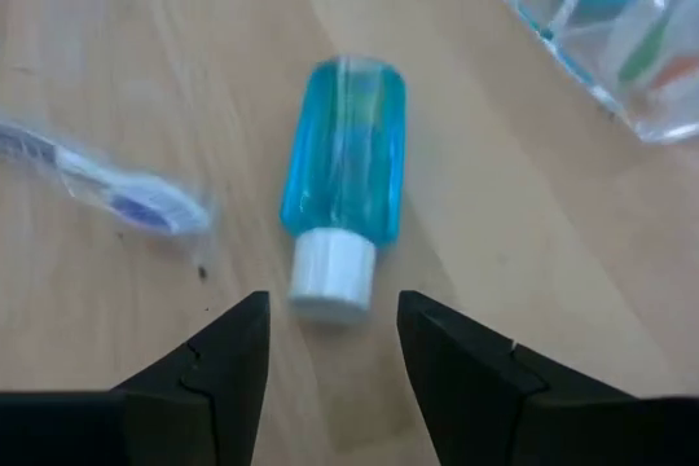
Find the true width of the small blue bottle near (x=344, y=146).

Something like 3.5 centimeters.

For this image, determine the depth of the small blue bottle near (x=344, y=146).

About 12.8 centimeters from the camera.

